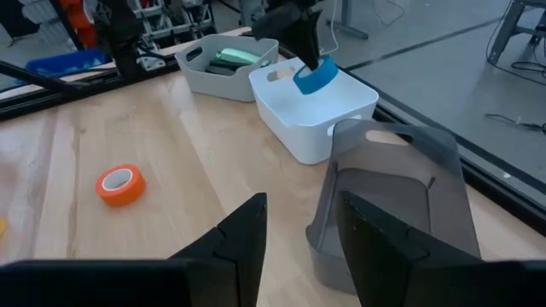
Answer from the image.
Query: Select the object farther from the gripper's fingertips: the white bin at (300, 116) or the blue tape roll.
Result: The white bin
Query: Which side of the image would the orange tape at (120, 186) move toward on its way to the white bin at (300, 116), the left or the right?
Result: Right
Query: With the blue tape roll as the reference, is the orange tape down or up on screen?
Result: Down
